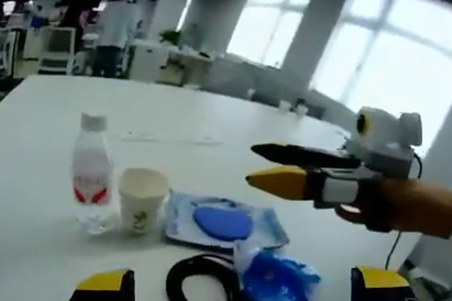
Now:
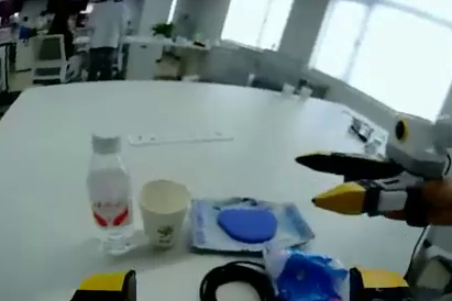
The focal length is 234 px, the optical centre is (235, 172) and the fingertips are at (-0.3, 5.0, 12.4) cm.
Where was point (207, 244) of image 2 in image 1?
[179, 235]
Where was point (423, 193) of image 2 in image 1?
[381, 189]
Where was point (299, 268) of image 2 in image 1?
[269, 268]
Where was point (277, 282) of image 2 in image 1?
[243, 279]
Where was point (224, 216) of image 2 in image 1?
[200, 213]
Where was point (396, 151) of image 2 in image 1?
[356, 145]
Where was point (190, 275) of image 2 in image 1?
[159, 262]
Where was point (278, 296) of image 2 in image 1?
[243, 292]
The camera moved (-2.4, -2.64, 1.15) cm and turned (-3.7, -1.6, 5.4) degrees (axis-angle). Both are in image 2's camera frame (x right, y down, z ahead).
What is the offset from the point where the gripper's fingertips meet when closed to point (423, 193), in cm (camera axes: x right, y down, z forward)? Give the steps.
Same point in image 1: (381, 189)
Lens distortion: too large to triangulate
Depth ≈ 20.0 cm
Right of the camera ≈ 21.4 cm
Down from the camera ≈ 2.4 cm
Offset = (right, down, depth) - fingertips = (21.4, 2.4, 20.0) - (-0.3, 5.0, 12.4) = (21.7, -2.6, 7.6) cm
If I closed now, would that point be between the fingertips? no
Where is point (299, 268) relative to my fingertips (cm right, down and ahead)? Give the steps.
Same point in image 1: (269, 268)
Lens distortion: too large to triangulate
Depth ≈ 29.7 cm
Right of the camera ≈ 9.0 cm
Down from the camera ≈ 13.3 cm
Offset = (right, down, depth) - fingertips = (9.0, 13.3, 29.7) - (-0.3, 5.0, 12.4) = (9.3, 8.3, 17.3) cm
If I closed now, would that point be between the fingertips? no
